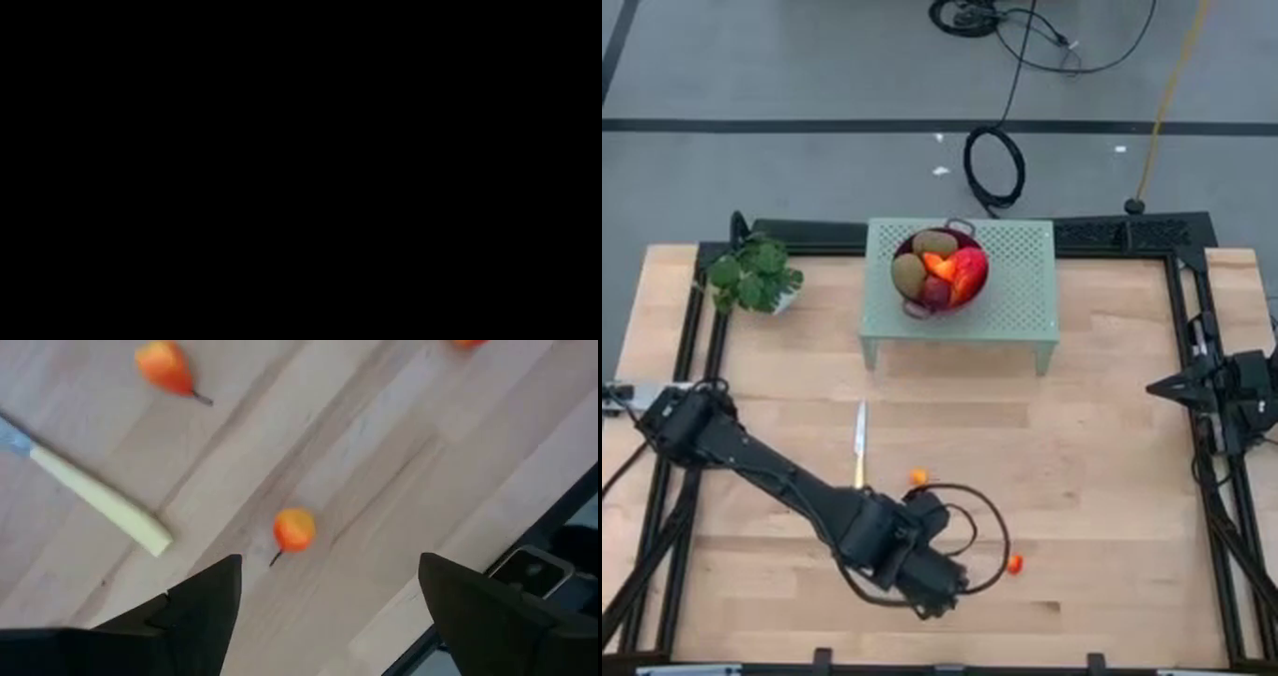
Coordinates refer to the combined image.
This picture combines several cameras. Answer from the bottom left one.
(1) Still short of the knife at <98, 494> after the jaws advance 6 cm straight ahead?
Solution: Yes
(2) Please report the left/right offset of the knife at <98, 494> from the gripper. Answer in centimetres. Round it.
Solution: Left: 15 cm
